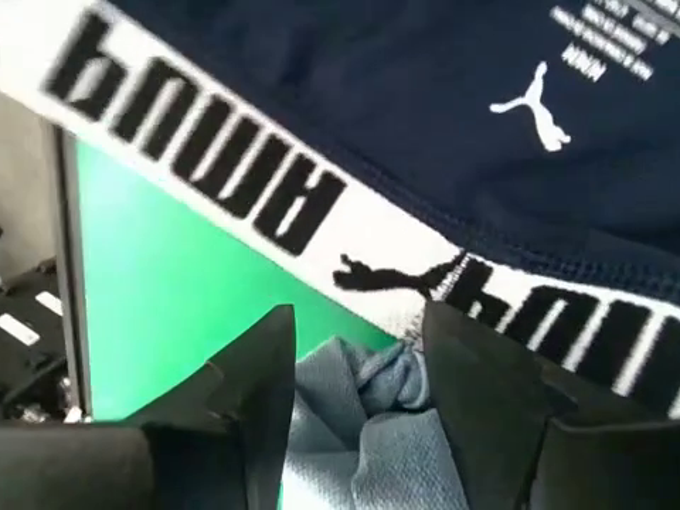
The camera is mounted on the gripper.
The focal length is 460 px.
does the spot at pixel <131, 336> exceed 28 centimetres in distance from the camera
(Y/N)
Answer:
N
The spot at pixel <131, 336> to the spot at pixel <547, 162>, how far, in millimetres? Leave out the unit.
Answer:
197
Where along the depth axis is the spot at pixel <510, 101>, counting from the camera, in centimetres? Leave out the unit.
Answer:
10.0
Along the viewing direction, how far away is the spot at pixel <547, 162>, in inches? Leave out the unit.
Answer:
4.0
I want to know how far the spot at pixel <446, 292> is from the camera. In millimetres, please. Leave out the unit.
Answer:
113
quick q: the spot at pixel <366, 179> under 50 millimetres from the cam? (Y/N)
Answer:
N
